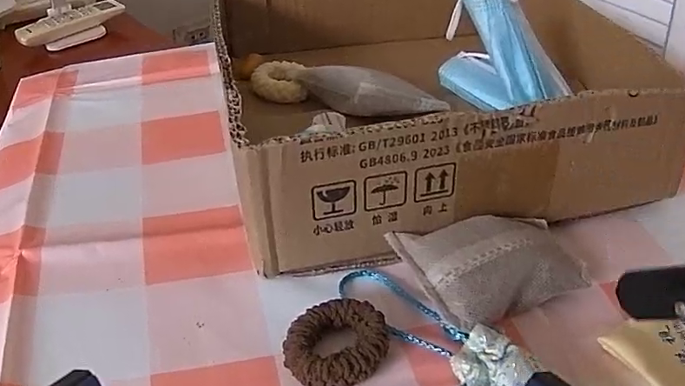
(1) Would the left arm have the shorter reach to the grey pouch at (485, 269), if arms stood at the photo's left and right edges?
Solution: No
(2) Were this image turned on its side counterclockwise, would the brown scrunchie at (355, 363) be shown below or above the blue face mask at (515, 73)?
Solution: Below
(3) Suppose someone mistakenly exchanged the positions of the blue face mask at (515, 73) and the brown scrunchie at (355, 363). Would the brown scrunchie at (355, 363) end up on the left or right of the blue face mask at (515, 73) from this camera's view?
Solution: Right
(4) Would the NumPy slice img[:, img.shape[1] // 2:] include the grey pouch at (485, 269)?
Solution: Yes
